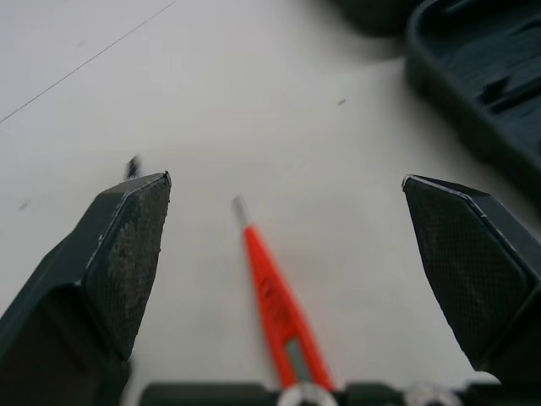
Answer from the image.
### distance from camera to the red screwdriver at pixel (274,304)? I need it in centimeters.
14 cm

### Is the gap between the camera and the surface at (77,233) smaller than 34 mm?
no

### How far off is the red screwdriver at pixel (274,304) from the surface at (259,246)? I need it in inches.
1 in

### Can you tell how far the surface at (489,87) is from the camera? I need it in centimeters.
16 cm

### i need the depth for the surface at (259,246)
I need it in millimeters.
157 mm

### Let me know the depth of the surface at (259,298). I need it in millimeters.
146 mm

